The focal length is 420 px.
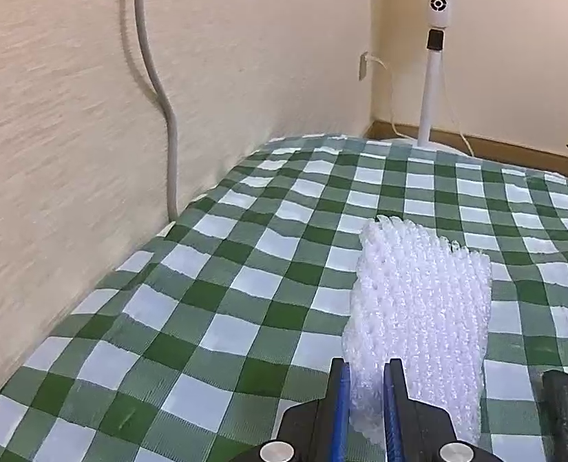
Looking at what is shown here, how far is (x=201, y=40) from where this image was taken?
0.394 meters

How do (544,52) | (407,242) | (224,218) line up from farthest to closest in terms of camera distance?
(544,52), (224,218), (407,242)

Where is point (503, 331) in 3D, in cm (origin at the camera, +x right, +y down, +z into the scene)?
(15.0, 6.9, 25.9)

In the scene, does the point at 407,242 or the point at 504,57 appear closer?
the point at 407,242

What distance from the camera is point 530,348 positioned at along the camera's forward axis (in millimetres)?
243

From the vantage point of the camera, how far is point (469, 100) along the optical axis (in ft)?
4.531

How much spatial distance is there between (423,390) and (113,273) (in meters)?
0.275

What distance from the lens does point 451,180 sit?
46.9cm

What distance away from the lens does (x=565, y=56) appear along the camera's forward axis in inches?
46.09

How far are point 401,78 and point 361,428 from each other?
1.504 m

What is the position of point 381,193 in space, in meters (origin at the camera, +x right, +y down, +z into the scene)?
(0.105, -0.042, 0.454)

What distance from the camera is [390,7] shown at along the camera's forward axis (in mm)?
1320

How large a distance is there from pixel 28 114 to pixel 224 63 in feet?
0.873

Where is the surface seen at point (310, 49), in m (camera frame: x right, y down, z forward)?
(0.036, -0.335, 0.733)

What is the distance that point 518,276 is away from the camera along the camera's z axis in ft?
0.996

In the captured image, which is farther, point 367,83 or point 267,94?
point 367,83

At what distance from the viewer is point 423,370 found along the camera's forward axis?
0.402 feet

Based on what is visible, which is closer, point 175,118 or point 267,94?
point 175,118

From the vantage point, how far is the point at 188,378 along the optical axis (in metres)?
0.228

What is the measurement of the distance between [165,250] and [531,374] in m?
0.280

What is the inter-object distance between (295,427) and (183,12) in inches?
14.74

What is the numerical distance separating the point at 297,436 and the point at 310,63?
0.753m

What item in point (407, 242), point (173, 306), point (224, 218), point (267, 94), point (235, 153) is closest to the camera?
point (407, 242)
